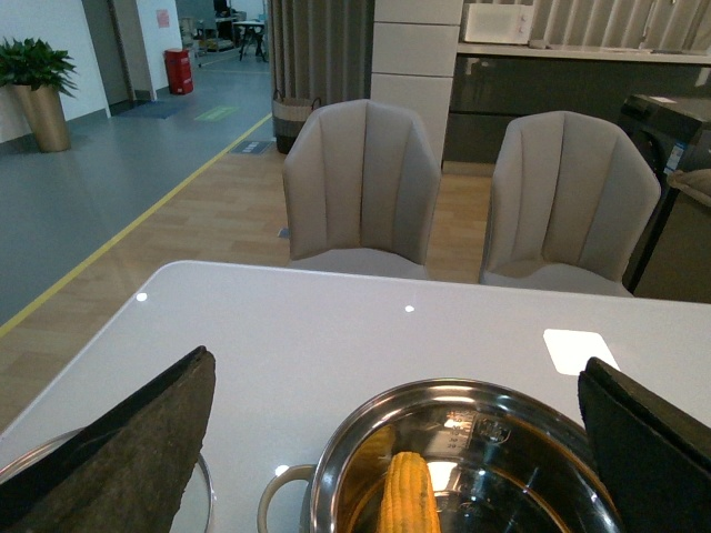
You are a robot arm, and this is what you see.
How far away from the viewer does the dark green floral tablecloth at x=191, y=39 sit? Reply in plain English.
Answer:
I don't see any dark green floral tablecloth in this image.
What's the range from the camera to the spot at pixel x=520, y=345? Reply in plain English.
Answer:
The range from the camera to the spot at pixel x=520, y=345 is 26.1 in.
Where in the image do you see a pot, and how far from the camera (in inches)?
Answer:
x=346, y=468, 13.0 in
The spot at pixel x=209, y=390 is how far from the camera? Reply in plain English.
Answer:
The range from the camera to the spot at pixel x=209, y=390 is 3.8 in.
